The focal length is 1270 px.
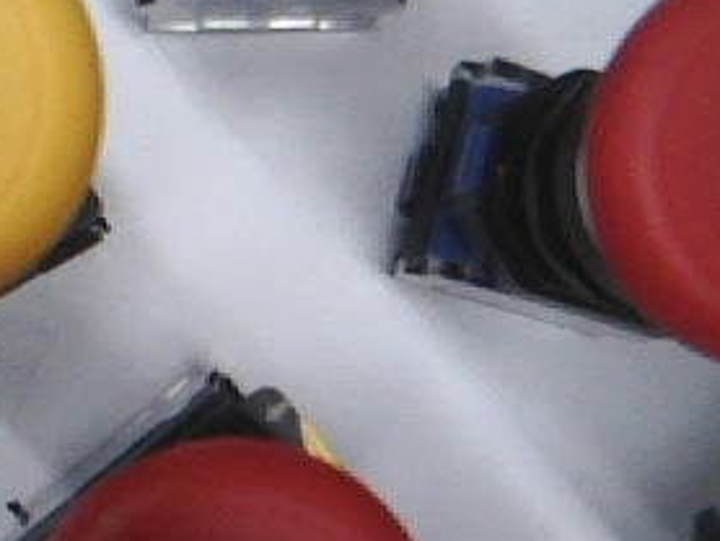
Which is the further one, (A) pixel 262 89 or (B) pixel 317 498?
(A) pixel 262 89

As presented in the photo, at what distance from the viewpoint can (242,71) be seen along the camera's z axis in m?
0.184

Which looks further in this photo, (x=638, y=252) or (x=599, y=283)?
(x=599, y=283)

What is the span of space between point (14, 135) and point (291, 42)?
0.087 m

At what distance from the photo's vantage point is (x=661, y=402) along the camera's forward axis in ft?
0.646

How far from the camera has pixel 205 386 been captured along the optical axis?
177 mm

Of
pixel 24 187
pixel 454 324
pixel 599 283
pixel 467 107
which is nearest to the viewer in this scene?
pixel 24 187

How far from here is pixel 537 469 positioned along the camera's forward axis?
19.3 cm

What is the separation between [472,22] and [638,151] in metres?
0.079

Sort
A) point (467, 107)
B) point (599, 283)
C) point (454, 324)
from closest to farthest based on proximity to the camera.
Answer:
point (599, 283) < point (467, 107) < point (454, 324)

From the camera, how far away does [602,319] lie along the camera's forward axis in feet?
0.544

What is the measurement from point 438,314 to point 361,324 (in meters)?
0.012

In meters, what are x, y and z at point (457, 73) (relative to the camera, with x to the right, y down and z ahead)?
(0.013, -0.027, 0.175)

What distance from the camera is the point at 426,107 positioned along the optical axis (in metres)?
0.190

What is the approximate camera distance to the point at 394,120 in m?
0.189

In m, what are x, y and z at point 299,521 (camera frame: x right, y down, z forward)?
(-0.005, 0.022, 0.108)

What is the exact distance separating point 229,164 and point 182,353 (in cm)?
2.8

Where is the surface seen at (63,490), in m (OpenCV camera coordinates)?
(-0.042, 0.031, 0.176)

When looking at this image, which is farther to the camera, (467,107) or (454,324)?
(454,324)

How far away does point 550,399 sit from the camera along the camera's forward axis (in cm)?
19.3

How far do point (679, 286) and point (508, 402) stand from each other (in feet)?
0.253

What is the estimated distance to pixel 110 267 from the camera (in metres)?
0.179

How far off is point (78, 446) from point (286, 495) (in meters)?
0.078
